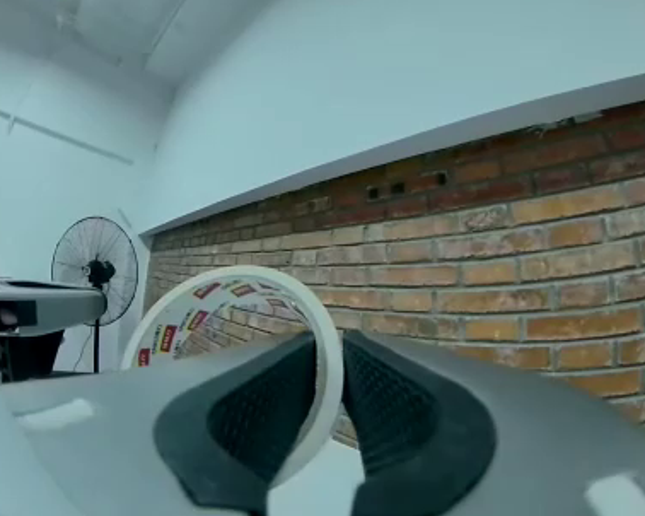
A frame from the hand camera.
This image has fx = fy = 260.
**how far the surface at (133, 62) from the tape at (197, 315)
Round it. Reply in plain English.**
Roughly 353cm.

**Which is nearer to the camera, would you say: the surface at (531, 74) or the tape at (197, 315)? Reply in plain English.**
The tape at (197, 315) is in front.

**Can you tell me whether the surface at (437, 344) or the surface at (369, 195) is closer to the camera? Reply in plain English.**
Closer: the surface at (437, 344)

